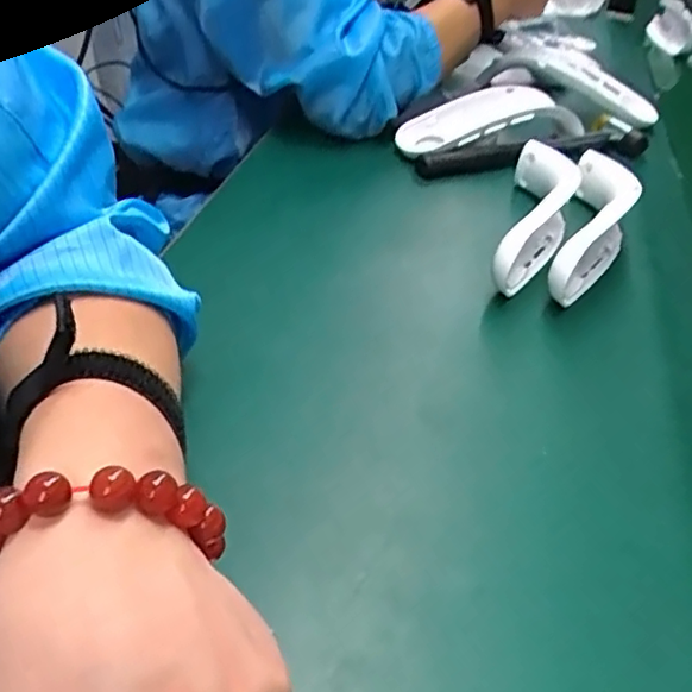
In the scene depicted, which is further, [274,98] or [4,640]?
[274,98]

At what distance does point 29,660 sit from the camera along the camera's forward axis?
189mm

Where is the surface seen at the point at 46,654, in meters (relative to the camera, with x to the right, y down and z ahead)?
(-0.078, 0.080, 0.189)

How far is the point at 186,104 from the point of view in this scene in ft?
2.482

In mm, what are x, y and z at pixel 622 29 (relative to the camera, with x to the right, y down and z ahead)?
(412, -472, 1086)

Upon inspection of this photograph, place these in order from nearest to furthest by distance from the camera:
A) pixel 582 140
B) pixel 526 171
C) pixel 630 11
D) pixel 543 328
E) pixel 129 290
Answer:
1. pixel 129 290
2. pixel 543 328
3. pixel 526 171
4. pixel 582 140
5. pixel 630 11

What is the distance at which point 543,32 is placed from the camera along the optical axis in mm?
945

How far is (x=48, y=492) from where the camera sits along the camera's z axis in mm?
218

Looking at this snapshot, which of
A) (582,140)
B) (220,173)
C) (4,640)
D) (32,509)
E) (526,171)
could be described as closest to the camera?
(4,640)

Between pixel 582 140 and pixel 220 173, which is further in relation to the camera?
pixel 220 173

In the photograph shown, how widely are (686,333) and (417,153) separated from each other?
265 millimetres

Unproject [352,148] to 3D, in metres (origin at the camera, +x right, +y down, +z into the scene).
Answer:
(0.006, -0.179, 0.658)

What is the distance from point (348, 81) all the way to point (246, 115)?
0.534ft

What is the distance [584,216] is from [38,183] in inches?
15.84

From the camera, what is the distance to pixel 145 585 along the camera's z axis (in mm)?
211

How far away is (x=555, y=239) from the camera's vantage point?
1.778 feet

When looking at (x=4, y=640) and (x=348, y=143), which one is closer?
(x=4, y=640)

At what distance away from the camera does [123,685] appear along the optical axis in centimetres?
18.7

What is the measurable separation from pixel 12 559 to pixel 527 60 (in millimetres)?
749

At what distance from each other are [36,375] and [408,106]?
48.8 centimetres

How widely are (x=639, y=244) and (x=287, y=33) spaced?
1.122ft

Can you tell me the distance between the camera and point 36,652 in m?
0.190

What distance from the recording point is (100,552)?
214 mm
